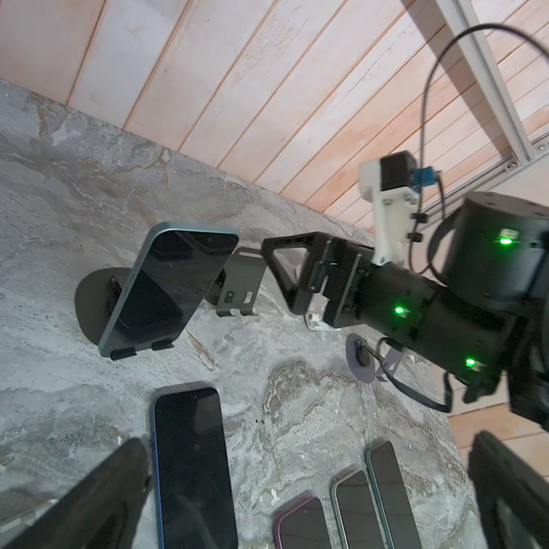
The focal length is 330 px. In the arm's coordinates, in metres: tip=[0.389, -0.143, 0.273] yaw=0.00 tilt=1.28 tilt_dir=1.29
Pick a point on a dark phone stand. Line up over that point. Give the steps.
Dark phone stand: pixel (89, 299)
Spot straight below the gripper: (60, 527)
Offset right in the image ≈ -0.047 m, after correcting for the viewing angle (in raw pixels, the point is right of the landing spot)
Offset up in the image ≈ 0.163 m
Image right, in the arm's axes = (cos(yaw), sin(yaw)) = (cos(0.00), sin(0.00)) = (1.000, 0.000)
Image up, in the arm's axes = (-sin(yaw), cos(yaw)) = (0.000, 1.000)
Move = offset right × image right + offset up × image up = -0.047 × (1.000, 0.000) + 0.163 × (0.000, 1.000) = (-0.047, 0.163) m
New position = tip + move = (0.389, -0.143) + (-0.047, 0.163) = (0.342, 0.020) m
Length of the move = √((-0.047)² + 0.163²) = 0.170 m
Lined up before moving (within 0.02 m)? 0.170 ≥ 0.02, so no
